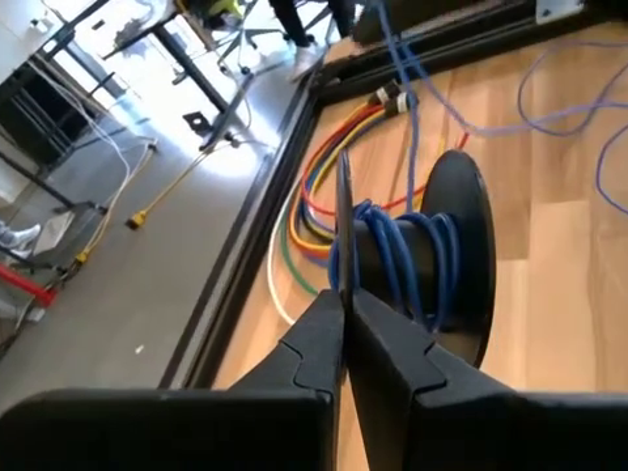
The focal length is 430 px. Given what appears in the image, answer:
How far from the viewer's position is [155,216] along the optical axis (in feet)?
8.801

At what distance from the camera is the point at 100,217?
310.6cm

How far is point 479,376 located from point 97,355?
233.9 centimetres

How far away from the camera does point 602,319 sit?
275 mm

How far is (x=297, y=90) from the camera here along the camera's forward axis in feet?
8.999

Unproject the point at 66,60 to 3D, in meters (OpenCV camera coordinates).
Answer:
(-2.443, -1.719, 4.063)

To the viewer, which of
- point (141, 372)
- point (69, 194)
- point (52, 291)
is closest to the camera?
point (141, 372)

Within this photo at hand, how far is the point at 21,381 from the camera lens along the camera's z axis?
2254mm

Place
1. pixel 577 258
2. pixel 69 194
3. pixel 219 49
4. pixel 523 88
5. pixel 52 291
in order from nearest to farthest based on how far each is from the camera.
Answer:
pixel 577 258 < pixel 523 88 < pixel 52 291 < pixel 219 49 < pixel 69 194

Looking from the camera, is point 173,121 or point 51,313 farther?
point 173,121

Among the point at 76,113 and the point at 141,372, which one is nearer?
the point at 141,372

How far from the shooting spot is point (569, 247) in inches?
12.41

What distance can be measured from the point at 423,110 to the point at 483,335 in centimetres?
42.9

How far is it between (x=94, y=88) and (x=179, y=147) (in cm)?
183.4

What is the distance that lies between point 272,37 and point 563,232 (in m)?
3.383

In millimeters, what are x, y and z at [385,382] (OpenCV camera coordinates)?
(12, 25, 72)

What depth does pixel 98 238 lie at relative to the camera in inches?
115.21

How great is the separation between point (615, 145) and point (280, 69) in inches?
119.18

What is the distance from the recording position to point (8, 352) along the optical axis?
2550 millimetres

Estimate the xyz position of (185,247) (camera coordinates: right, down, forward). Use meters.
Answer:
(-0.696, 0.067, 2.255)

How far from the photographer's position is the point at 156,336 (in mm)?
1901

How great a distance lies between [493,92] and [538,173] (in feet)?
0.447

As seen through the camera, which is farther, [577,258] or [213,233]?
[213,233]
